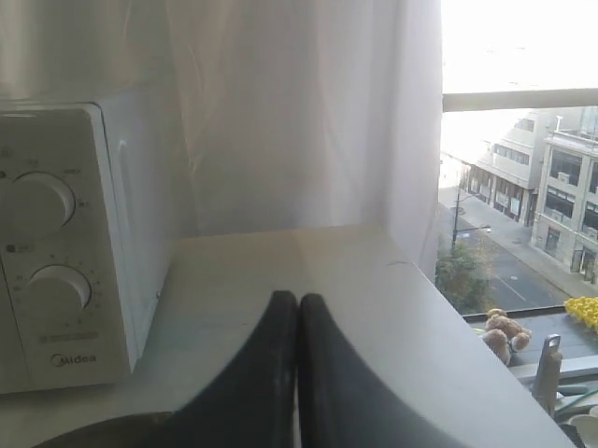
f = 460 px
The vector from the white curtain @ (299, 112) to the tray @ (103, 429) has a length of 56.9 cm.
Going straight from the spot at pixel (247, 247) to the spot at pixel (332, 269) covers 16.3 cm.
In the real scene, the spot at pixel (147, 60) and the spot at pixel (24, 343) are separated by 47.8 cm, point to point.
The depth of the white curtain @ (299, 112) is 79.1 cm.
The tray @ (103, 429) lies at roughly 35.4 cm from the camera.
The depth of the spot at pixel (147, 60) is 71.8 cm.
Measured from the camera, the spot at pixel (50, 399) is 42.9 cm away.
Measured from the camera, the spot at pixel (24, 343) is 37.9 cm away.
